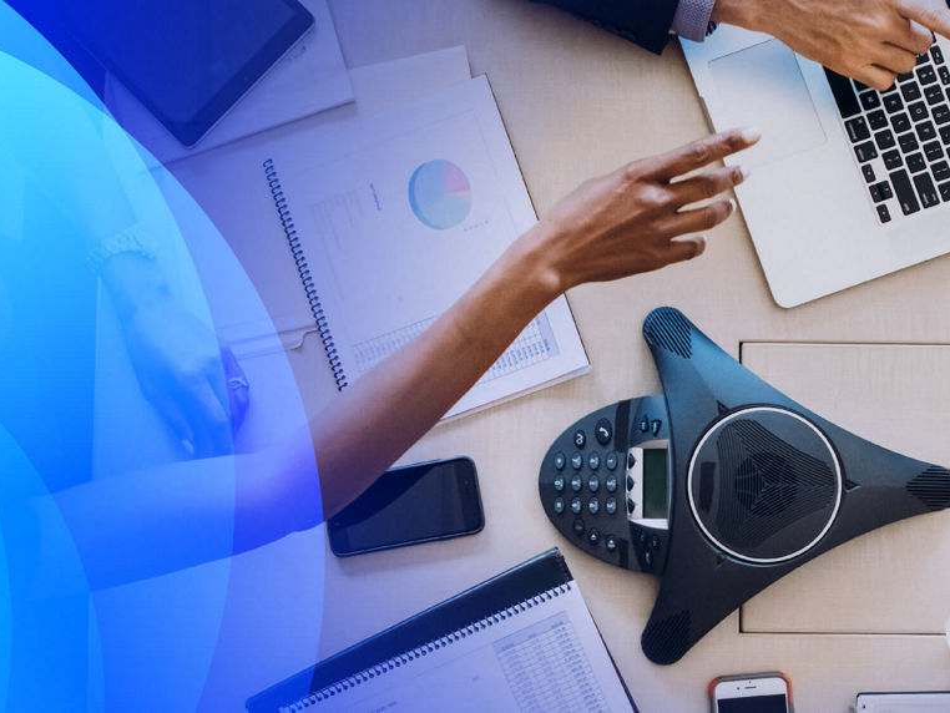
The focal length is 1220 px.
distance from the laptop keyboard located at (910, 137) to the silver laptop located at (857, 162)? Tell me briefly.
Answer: Best guess: 0.050 m.
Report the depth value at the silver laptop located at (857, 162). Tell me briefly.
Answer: The depth is 1.068 m.
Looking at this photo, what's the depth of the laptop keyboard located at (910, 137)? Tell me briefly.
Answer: It's about 1.064 m away.
